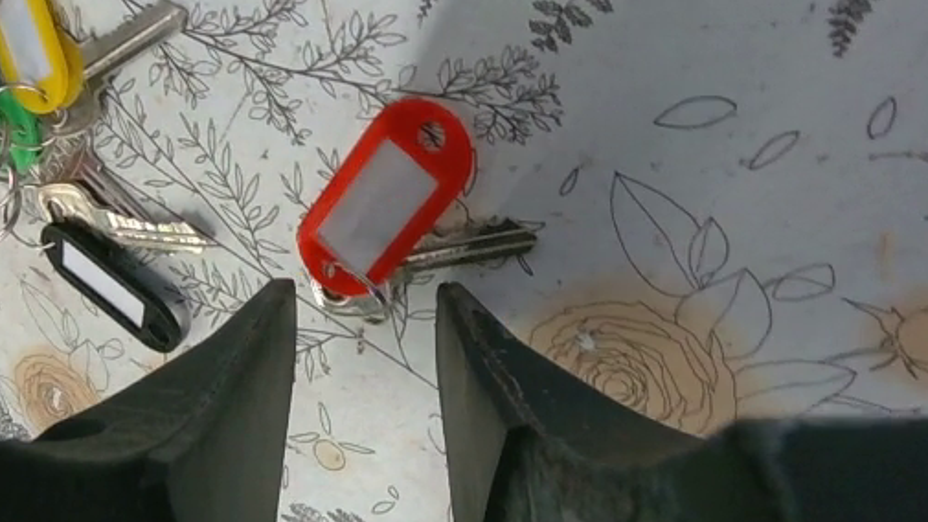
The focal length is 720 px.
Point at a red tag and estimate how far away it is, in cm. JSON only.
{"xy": [408, 166], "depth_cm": 13.8}
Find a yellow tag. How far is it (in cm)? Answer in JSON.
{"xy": [17, 22], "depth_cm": 17.0}
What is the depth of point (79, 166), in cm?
18.2
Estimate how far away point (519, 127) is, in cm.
13.2
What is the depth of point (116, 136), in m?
0.176
